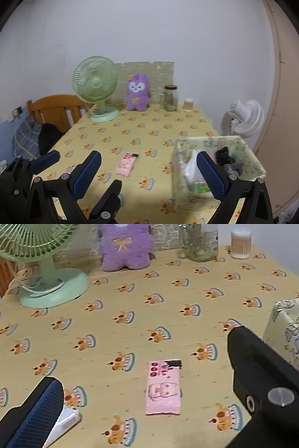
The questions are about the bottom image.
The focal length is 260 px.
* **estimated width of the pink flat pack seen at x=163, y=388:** 4.0cm.
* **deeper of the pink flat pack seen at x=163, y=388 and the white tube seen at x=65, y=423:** The pink flat pack.
